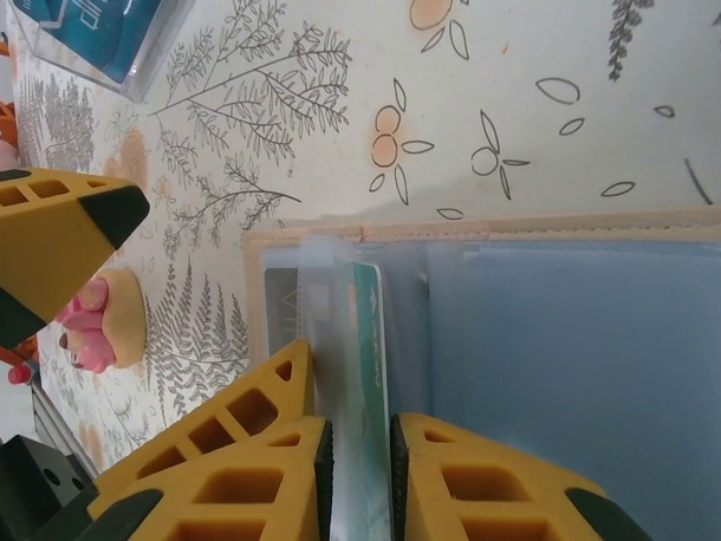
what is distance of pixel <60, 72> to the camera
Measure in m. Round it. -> 0.36
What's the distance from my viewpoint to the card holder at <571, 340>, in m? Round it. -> 0.10
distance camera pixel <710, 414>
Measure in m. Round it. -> 0.08
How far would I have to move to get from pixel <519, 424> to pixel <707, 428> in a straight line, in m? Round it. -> 0.04
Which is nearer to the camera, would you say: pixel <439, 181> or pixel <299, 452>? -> pixel <299, 452>
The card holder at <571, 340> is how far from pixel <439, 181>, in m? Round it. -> 0.05
